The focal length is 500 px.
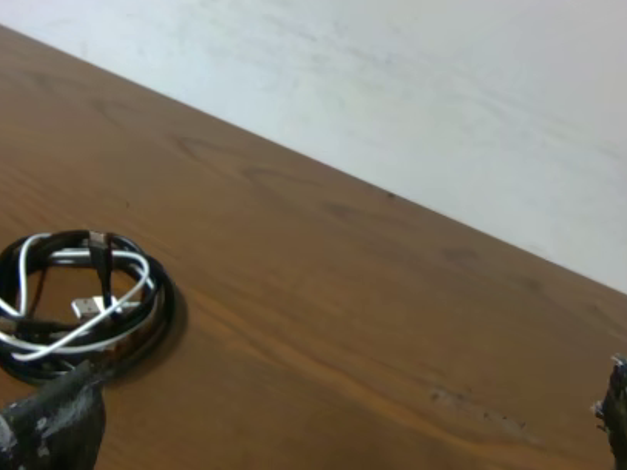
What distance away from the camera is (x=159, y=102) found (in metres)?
0.650

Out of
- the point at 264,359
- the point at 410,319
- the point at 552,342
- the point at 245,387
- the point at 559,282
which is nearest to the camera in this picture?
the point at 245,387

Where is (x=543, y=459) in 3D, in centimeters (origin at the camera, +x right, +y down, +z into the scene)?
(15.4, 15.1, 32.3)

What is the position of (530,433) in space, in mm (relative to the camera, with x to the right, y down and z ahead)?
(153, 140, 341)

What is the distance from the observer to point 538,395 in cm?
37.5

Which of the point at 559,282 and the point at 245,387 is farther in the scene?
the point at 559,282

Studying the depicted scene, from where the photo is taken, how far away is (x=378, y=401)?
330mm

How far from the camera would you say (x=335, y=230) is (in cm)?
50.4

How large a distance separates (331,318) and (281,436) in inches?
4.64

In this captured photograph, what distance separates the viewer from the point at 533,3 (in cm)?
48.8

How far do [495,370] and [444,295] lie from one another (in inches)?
3.62

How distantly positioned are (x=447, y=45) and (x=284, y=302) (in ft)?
1.111

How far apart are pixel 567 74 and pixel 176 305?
444 millimetres

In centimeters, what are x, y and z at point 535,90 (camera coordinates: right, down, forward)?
(23.7, -15.4, 51.9)

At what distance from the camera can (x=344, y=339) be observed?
0.372 m

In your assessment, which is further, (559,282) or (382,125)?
(382,125)

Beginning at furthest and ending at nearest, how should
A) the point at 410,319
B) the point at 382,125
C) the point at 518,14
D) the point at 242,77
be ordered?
the point at 242,77
the point at 382,125
the point at 518,14
the point at 410,319

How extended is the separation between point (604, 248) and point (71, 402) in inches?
23.81

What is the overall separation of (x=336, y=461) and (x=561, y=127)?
0.427 m

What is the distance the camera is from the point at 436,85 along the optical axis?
55.3cm

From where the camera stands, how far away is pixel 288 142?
64.6cm

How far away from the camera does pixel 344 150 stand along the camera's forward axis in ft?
2.048

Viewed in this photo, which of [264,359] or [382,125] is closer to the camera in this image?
[264,359]
